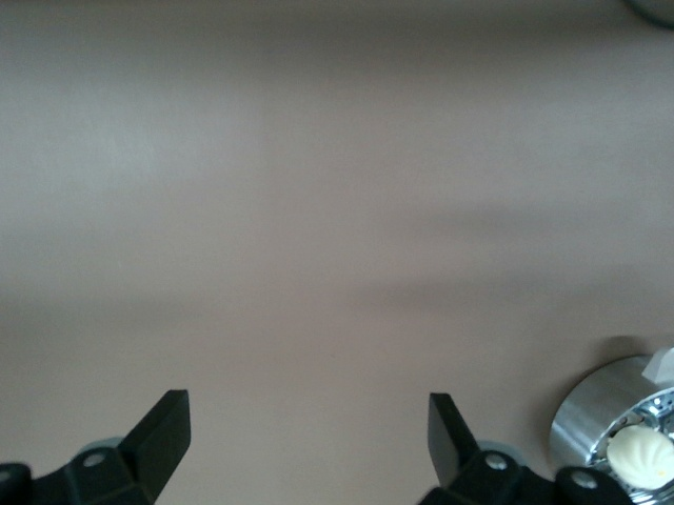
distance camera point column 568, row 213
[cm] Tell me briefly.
Somewhere near 49.4 cm.

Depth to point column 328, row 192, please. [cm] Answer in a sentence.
It's 47.7 cm away.

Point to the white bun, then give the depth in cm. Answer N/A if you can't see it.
column 645, row 456, 51.9 cm

